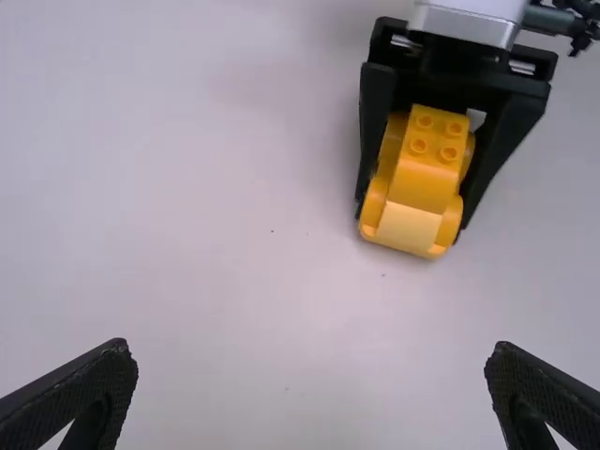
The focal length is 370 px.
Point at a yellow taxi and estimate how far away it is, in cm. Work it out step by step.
Position in the image: (427, 172)
Edge pixels: (402, 250), (437, 108)
Apparent size = √((437 − 402)² + (250 − 108)²) = 146 px
Actual size ≈ 8.3 cm
Depth = focal length × actual size ÷ apparent size = 370 × 8.3 ÷ 146 = 21.0 cm
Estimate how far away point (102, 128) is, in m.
0.270
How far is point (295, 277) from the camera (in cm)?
22.9
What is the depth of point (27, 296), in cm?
22.3
